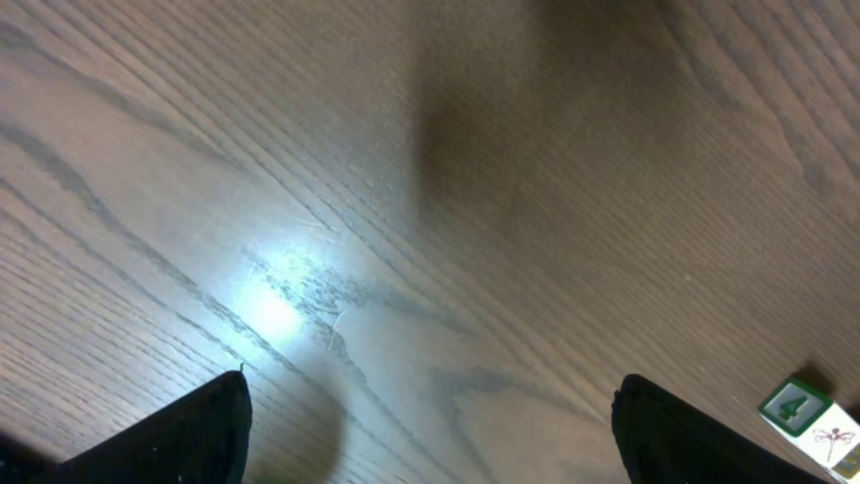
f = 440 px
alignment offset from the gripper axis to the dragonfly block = 8.3 in to the right, 4.8 in down.
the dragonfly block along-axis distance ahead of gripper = 4.0 in.
